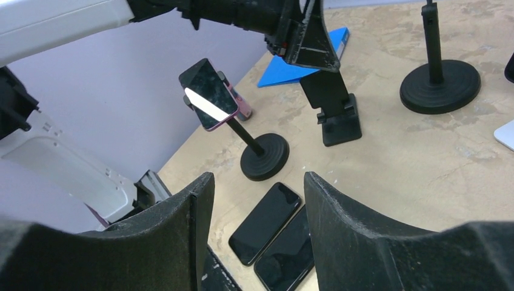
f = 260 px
Question: If the camera had to dodge the phone stand at (439,88), which way should it dodge, left or right?
Answer: Left

Question: If the phone stand at (439,88) were pushed directly away from the centre of the photo, which way would it move in the image, right or left?
Answer: Right

